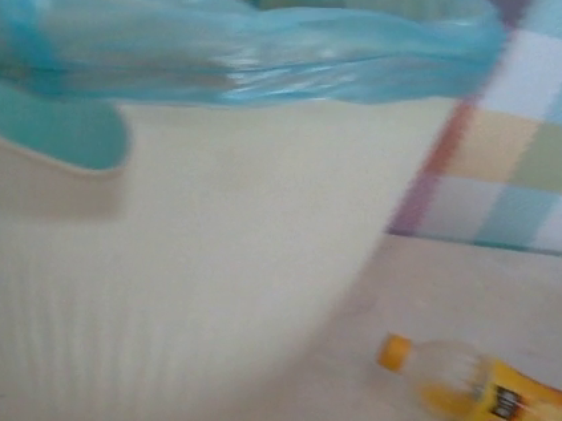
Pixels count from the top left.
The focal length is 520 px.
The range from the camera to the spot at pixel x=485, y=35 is 187 millimetres.
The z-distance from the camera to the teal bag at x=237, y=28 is 128 millimetres.
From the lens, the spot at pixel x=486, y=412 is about 392 millimetres away.
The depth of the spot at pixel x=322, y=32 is 135 millimetres.
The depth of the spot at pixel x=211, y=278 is 190 millimetres.
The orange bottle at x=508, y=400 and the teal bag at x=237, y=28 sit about 373 millimetres from each other.
